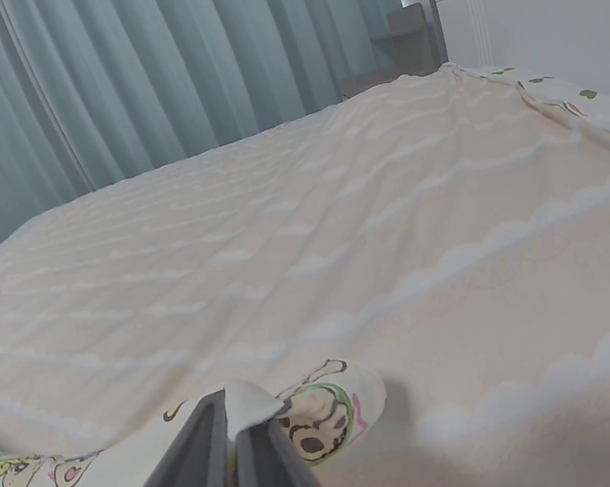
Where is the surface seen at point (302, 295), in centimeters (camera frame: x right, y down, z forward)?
(-0.2, 4.2, 24.5)

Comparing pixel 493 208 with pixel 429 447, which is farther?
pixel 493 208

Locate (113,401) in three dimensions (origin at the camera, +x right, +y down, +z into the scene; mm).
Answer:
(-161, 144, 213)

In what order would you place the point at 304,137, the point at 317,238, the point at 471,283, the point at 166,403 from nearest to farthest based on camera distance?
1. the point at 471,283
2. the point at 166,403
3. the point at 317,238
4. the point at 304,137

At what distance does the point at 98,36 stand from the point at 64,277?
47.18 inches

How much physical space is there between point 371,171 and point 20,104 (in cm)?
178.8

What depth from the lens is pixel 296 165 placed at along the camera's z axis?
1.697 ft

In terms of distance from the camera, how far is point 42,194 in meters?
1.329

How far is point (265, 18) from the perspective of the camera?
104.3cm

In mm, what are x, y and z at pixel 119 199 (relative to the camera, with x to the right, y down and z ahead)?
(-574, -138, 819)

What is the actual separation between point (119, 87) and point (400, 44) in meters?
1.192

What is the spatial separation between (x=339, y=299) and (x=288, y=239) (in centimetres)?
12.2

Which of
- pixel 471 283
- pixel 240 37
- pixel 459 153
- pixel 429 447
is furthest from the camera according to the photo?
pixel 240 37

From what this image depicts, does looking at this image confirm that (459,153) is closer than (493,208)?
No

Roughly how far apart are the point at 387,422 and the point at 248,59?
1.330 metres

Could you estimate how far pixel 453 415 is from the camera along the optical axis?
0.410 ft

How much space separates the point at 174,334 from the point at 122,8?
141.7cm

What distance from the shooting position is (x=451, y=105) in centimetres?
32.9

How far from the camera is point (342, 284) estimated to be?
0.742 feet

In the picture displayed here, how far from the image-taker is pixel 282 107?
1258 mm

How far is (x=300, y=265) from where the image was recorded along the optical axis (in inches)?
10.82

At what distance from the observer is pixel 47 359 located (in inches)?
10.87

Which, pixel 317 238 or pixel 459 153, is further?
pixel 317 238
